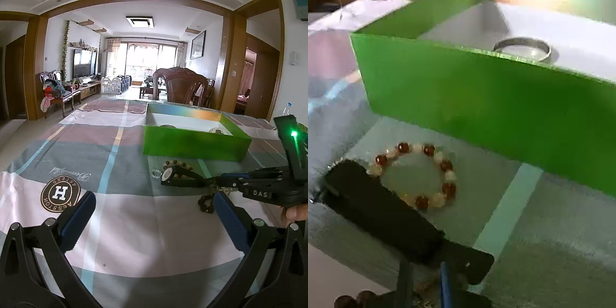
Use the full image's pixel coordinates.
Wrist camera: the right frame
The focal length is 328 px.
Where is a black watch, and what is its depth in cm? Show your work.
Position in the image: (389, 213)
Opposite edges: (324, 174), (485, 276)
Apparent size = √((485 − 324)² + (276 − 174)²) = 191 px
Real size ≈ 9.9 cm
Depth = focal length × real size ÷ apparent size = 328 × 9.9 ÷ 191 = 17.0 cm
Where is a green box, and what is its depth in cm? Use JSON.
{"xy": [540, 107], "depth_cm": 16.5}
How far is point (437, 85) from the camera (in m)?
0.201
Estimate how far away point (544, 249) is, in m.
0.162
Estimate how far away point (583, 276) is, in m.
0.148
